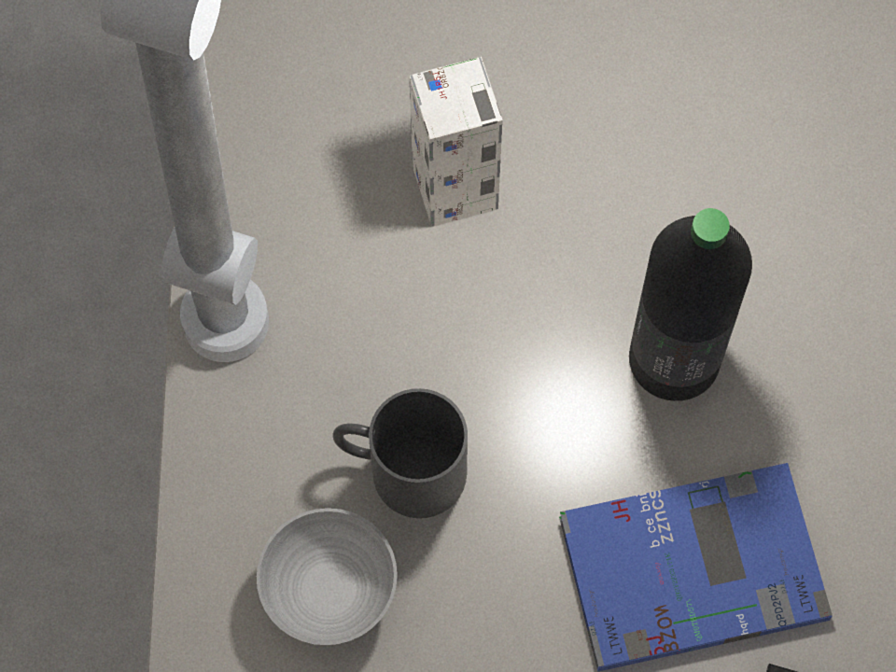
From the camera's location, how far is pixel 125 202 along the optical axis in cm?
314.0

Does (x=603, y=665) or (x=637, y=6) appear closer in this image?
(x=603, y=665)

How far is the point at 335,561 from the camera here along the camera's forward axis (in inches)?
78.25

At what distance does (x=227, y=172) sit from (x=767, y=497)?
2.025 feet

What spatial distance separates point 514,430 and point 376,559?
184 millimetres

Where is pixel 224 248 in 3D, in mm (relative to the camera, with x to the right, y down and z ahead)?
(-194, -76, 1877)

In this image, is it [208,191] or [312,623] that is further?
[312,623]

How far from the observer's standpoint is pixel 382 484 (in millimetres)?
1961

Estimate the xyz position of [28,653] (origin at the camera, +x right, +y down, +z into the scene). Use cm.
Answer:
(-56.4, 42.7, 289.9)

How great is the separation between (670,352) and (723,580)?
217 mm

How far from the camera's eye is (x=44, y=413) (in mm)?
3022

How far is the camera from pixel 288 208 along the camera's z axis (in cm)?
212.1

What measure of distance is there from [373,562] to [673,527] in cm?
27.7

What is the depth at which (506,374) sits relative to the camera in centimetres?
205.8

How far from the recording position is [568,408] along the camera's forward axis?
204.6 cm

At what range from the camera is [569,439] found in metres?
2.03
